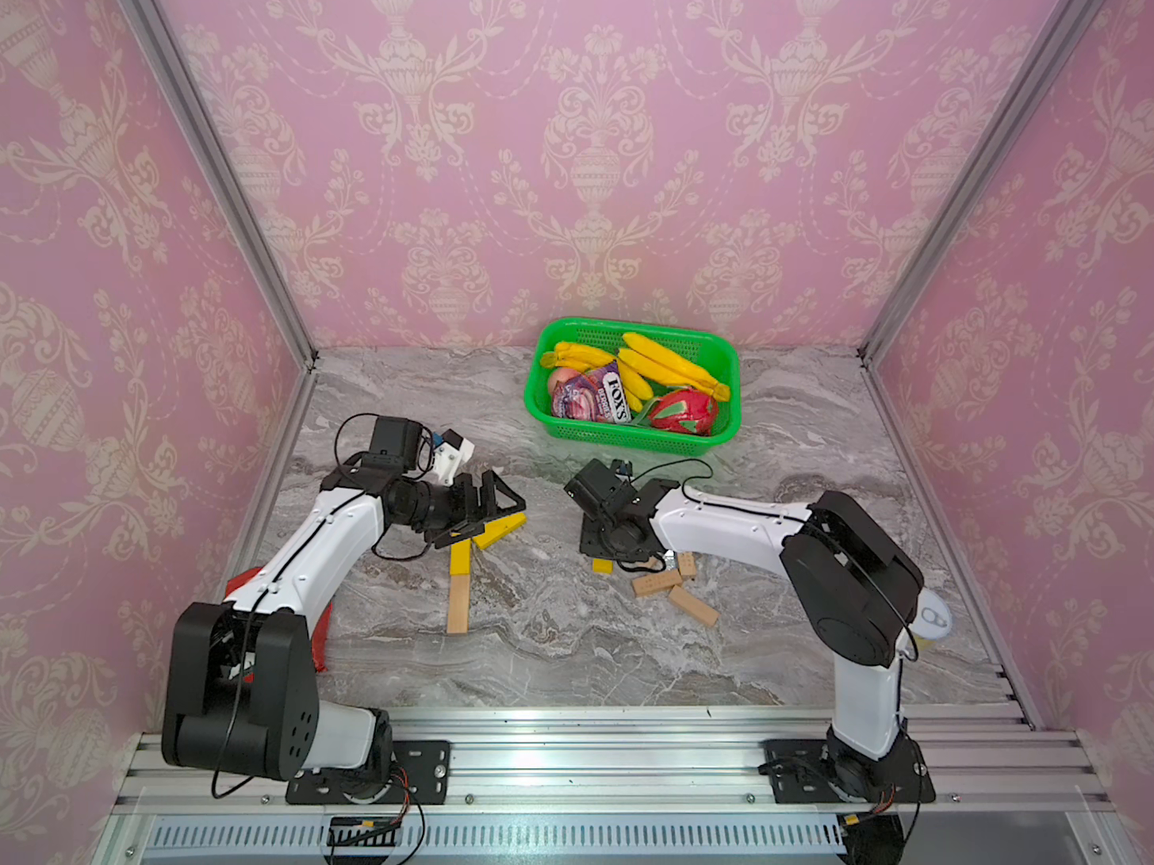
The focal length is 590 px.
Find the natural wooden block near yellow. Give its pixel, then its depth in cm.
(458, 585), 90.6 cm
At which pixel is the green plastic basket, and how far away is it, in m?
(719, 354), 1.125 m
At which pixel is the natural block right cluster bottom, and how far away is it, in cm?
(682, 598), 89.4 cm
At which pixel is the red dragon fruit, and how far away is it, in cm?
(687, 410), 101.6 cm
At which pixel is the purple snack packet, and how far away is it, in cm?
(594, 393), 106.2 cm
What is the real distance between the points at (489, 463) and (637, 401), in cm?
29.5
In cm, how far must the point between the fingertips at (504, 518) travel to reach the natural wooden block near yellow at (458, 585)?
15.5
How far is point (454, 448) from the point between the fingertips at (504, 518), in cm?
12.3
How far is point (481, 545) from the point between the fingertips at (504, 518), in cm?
13.8
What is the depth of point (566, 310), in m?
1.173
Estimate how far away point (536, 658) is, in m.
0.849
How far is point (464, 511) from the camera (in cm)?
74.2
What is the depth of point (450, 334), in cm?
123.5
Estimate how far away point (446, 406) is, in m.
1.147
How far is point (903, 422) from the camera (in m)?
1.169
